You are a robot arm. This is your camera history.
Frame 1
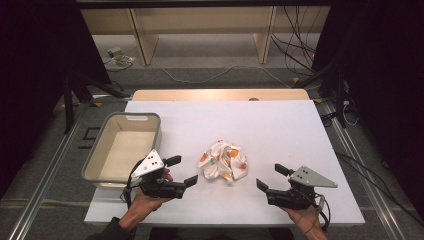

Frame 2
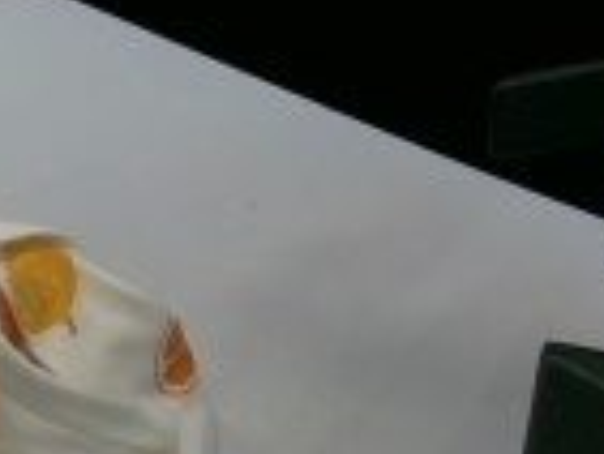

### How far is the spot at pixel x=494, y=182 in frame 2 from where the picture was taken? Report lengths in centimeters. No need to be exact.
About 58 cm from the camera.

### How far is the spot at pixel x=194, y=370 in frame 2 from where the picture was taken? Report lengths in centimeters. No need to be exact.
It's 30 cm away.

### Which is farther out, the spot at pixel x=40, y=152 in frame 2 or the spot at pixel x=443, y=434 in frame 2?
The spot at pixel x=40, y=152 in frame 2, it's more distant.

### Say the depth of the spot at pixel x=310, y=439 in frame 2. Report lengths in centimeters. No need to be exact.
That's 33 cm.

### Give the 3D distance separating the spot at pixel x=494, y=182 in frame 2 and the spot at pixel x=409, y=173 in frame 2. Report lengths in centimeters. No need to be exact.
Around 5 cm, point to point.

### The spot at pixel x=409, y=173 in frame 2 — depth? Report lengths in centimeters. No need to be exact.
I'd estimate 56 cm.

